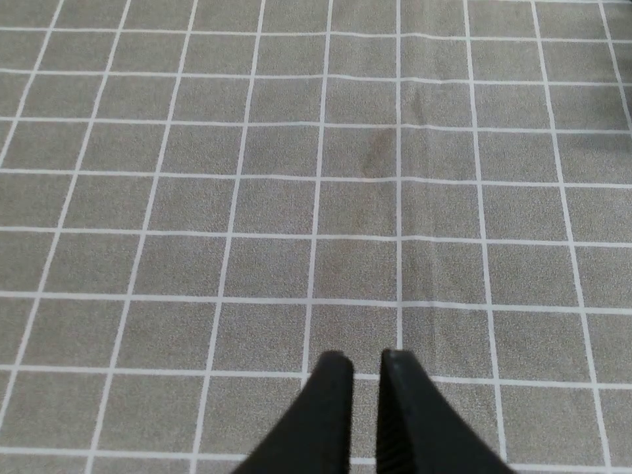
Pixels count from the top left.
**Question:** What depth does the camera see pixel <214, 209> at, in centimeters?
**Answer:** 33.9 cm

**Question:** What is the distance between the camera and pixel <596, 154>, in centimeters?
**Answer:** 34.4 cm

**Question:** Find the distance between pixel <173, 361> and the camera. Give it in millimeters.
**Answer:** 297 mm

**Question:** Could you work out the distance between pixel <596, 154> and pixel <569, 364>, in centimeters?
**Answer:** 13.3 cm

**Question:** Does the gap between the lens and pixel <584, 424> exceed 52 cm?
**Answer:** No

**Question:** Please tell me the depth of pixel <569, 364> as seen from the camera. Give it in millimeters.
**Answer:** 284 mm

